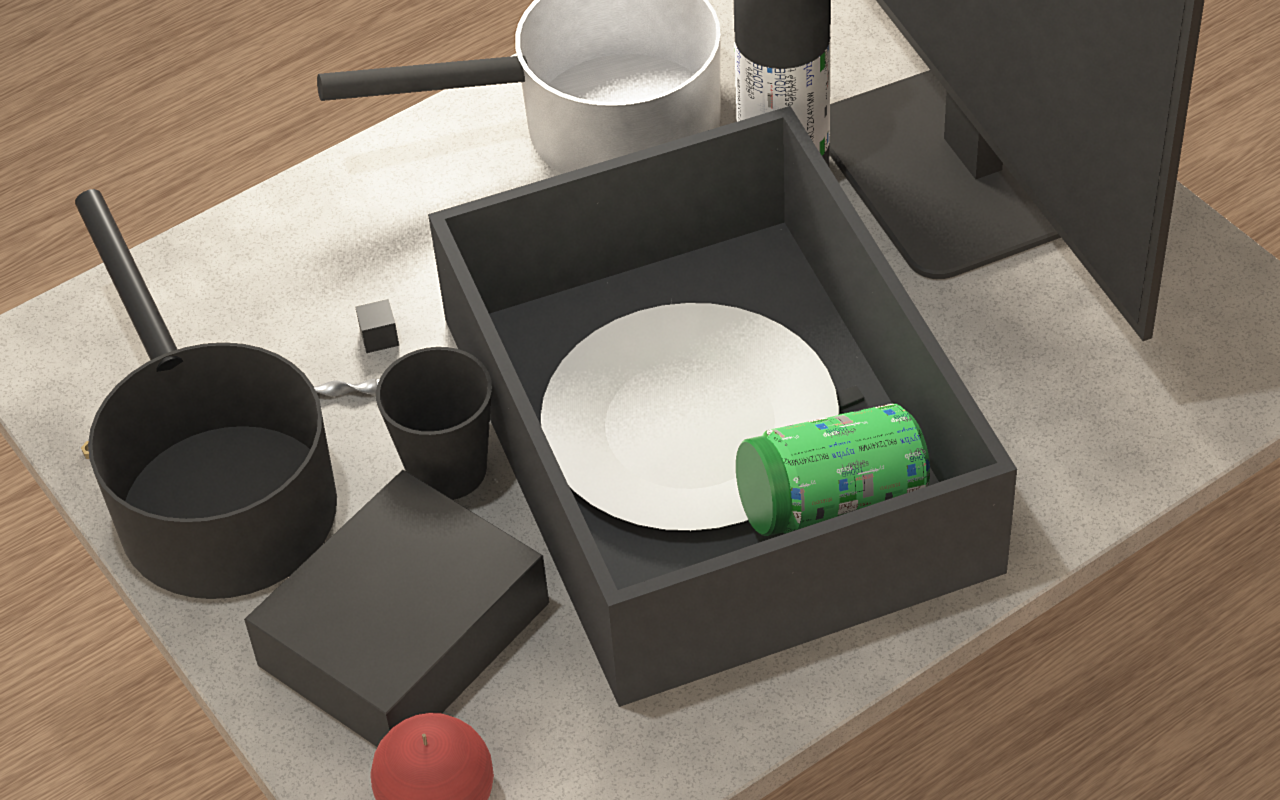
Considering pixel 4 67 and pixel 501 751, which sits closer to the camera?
pixel 501 751

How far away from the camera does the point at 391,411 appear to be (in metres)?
1.86

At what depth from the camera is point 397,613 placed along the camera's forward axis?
1.75 metres

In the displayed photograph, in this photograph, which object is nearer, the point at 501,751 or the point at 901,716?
the point at 501,751

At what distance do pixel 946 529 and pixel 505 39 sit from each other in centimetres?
163.7

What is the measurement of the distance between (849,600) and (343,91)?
605 millimetres

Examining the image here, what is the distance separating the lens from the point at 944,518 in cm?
173.4

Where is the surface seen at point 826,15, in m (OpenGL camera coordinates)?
(0.145, 0.298, -1.942)

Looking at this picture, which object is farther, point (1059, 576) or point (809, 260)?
point (809, 260)

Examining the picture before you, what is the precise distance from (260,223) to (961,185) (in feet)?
1.91

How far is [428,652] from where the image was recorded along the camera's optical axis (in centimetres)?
172.3

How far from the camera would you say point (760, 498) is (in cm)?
179.0

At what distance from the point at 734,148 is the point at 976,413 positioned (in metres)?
0.34

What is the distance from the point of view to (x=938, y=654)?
177.1cm

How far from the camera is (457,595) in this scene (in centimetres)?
175.3

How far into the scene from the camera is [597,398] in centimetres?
192.9

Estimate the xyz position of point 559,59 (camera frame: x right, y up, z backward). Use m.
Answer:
(-0.070, 0.295, -2.172)
